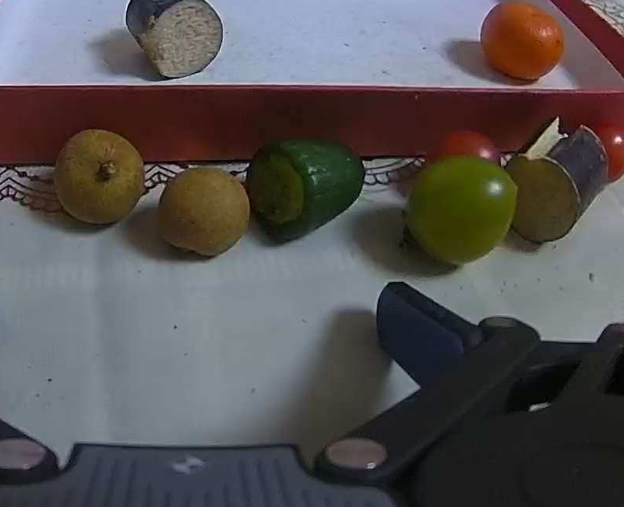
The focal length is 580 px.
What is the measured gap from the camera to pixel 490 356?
9.3cm

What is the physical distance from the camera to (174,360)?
0.467ft

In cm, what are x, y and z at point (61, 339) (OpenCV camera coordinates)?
(-6.3, 2.4, 13.9)

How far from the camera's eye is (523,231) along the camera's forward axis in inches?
7.48

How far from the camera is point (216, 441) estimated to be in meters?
0.129

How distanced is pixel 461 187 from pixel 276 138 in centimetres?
6.3

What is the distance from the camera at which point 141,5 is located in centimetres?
20.8

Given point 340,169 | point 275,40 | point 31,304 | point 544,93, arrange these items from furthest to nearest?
point 275,40
point 544,93
point 340,169
point 31,304

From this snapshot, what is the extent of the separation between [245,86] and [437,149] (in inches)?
2.73

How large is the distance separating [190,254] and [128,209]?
0.074ft

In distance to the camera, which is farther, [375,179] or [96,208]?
[375,179]

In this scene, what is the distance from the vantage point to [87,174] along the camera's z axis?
0.505 ft

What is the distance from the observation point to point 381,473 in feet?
0.215

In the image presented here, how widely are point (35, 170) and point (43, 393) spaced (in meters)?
0.085

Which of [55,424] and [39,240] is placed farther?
[39,240]

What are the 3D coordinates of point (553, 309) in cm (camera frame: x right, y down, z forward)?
(7.7, 2.0, 17.4)

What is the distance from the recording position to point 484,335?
10.6 cm

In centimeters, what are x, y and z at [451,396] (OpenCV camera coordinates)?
(2.1, 2.1, 8.2)

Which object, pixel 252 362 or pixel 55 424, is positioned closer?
pixel 55 424

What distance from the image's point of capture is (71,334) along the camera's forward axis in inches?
5.53

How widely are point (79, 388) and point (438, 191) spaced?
0.110m

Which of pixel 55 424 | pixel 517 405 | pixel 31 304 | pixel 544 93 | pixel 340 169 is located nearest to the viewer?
pixel 517 405

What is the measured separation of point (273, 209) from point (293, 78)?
0.090 metres
